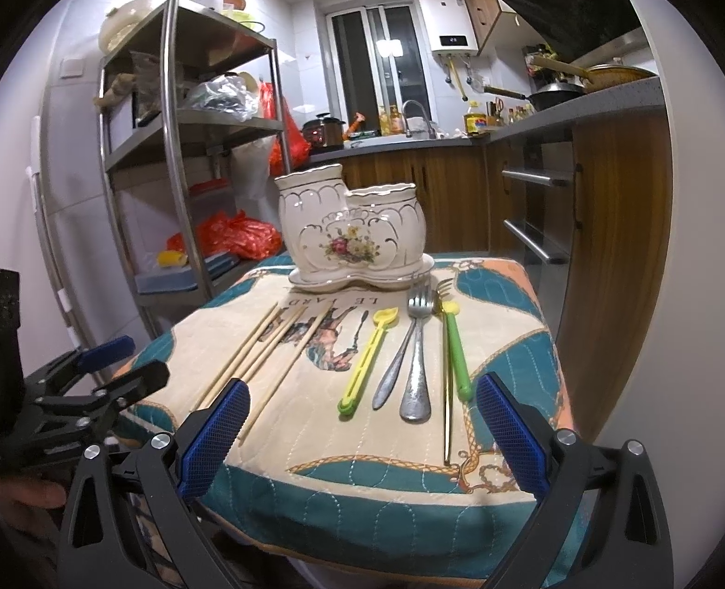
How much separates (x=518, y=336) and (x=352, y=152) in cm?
158.9

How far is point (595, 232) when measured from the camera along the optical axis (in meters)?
0.431

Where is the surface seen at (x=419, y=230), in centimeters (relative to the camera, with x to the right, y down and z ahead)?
(6.2, -7.0, 30.4)

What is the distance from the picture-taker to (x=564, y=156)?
0.504 meters

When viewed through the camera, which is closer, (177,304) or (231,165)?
(177,304)

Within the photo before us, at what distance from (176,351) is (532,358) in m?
0.347

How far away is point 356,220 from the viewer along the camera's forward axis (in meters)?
0.300

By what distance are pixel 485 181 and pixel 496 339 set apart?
1.539m

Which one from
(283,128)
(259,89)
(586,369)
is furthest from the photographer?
(259,89)

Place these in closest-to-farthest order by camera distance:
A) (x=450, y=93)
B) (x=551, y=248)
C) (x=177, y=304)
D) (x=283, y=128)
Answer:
(x=177, y=304)
(x=551, y=248)
(x=283, y=128)
(x=450, y=93)

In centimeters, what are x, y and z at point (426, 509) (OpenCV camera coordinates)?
(3.0, 10.2, 10.6)

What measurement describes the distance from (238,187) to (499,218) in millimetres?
1255

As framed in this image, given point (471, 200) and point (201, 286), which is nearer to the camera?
point (201, 286)

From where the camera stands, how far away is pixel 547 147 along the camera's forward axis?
23.06 inches

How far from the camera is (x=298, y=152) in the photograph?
4.684 ft

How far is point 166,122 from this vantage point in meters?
0.419

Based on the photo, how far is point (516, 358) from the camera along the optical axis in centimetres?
19.0

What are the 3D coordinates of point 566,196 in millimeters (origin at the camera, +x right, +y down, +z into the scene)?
(501, -245, 543)

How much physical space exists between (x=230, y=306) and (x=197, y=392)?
0.174 m

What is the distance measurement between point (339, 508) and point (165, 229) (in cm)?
101.6

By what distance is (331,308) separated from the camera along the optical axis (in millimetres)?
316

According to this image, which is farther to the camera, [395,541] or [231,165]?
[231,165]

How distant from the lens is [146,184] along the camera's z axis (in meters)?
0.696
